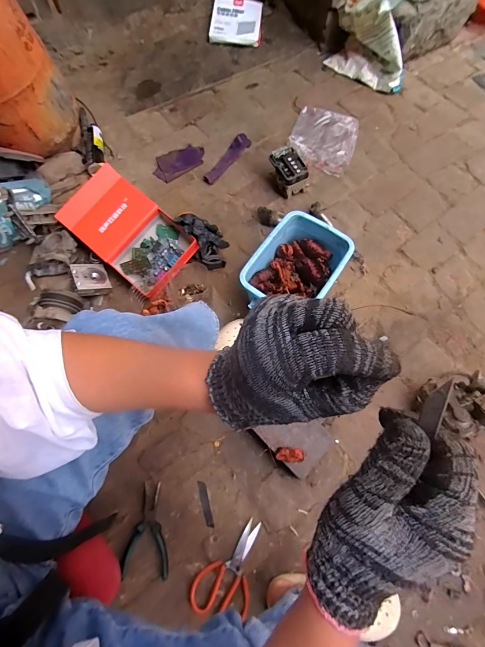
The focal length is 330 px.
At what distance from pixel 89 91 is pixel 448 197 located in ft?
4.410

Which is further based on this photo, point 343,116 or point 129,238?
point 343,116

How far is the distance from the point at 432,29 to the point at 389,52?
0.647 ft

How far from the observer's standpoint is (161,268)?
2.955 ft

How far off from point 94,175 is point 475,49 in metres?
1.456

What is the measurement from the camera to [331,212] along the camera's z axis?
1013 millimetres

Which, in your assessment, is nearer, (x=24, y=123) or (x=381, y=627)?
(x=381, y=627)

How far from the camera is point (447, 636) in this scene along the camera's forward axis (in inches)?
24.82

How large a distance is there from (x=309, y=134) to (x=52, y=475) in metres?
1.170

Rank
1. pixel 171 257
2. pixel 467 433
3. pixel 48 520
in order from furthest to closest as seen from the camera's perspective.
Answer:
pixel 171 257 > pixel 467 433 > pixel 48 520

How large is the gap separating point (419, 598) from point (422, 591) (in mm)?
15

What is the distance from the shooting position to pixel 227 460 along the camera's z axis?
77.1 centimetres

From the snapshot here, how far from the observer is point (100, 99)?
1.207 m

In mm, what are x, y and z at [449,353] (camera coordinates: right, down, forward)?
(533, 77, 851)

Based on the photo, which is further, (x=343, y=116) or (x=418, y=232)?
(x=343, y=116)

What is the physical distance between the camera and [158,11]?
1.214 meters

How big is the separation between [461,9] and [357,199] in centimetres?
76.7

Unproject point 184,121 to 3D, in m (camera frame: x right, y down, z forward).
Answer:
(-0.204, -0.710, 1.159)

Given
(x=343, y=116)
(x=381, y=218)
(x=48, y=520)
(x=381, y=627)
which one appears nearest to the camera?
(x=48, y=520)

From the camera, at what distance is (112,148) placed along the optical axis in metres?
1.119

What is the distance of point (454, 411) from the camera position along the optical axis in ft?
2.320

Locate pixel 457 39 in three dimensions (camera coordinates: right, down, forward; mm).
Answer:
(814, -1074, 1250)

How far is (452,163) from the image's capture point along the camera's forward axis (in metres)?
1.060
